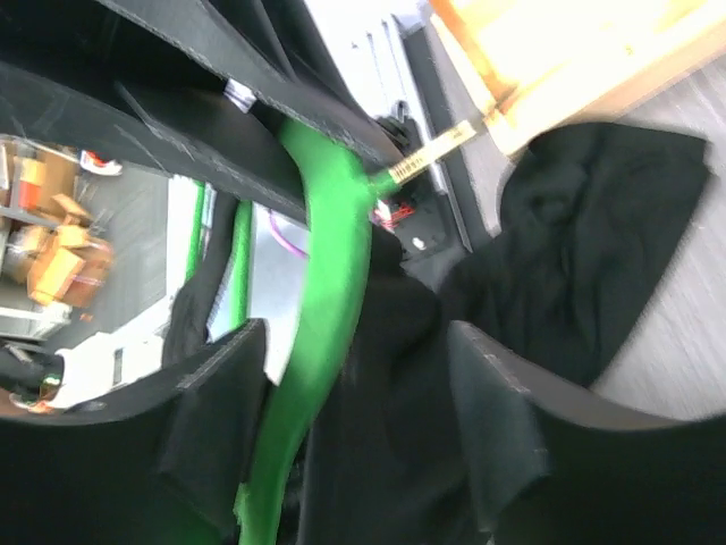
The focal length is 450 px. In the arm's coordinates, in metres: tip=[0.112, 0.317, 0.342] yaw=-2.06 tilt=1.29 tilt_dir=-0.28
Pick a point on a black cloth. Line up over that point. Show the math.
Black cloth: at (601, 198)
Going straight down, the gripper lands at: (572, 394)
Gap right in the image ≈ 0.053 m
Gap up in the image ≈ 0.175 m
Image right, in the arm's axes = (cos(yaw), sin(yaw)) = (cos(-2.06), sin(-2.06)) = (-0.470, -0.883)
Image up, in the arm's axes = (-sin(yaw), cos(yaw)) = (0.883, -0.470)
Move = gap right · image right + gap up · image up = 0.053 · (-0.470, -0.883) + 0.175 · (0.883, -0.470) = (0.130, -0.129) m
Goal = tip + move = (0.112, 0.317) + (0.130, -0.129) = (0.242, 0.188) m
Distance to move = √(0.130² + (-0.129)²) = 0.183 m
Lined up to begin with (within 0.02 m)? 0.183 ≥ 0.02, so no
